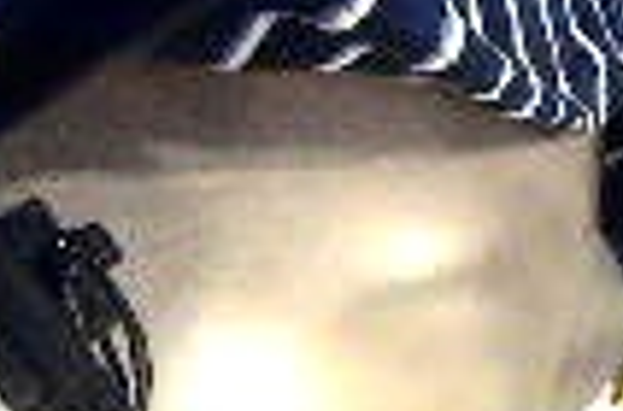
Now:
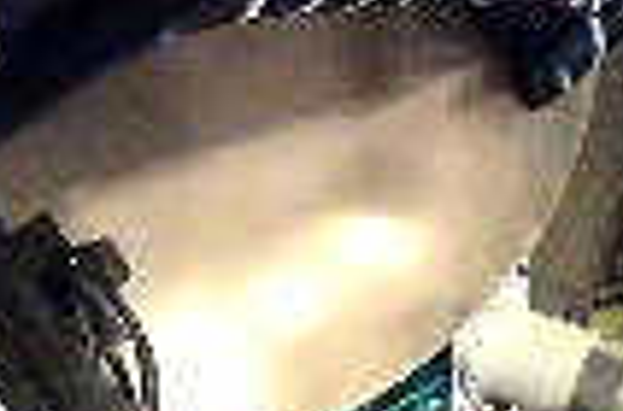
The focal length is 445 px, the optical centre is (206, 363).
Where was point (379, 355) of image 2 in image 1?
out of view
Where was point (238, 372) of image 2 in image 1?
out of view
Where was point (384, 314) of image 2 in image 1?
out of view
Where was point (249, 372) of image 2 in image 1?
out of view
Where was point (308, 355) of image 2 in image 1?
out of view
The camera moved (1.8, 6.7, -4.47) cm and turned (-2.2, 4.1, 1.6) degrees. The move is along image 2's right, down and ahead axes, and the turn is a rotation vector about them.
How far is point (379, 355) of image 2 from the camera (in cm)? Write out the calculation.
Match in image 1: out of view, so can't triangulate
Depth by eye ≈ 27.7 cm
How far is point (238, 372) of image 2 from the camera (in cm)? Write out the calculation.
Match in image 1: out of view, so can't triangulate
Depth by eye ≈ 23.4 cm
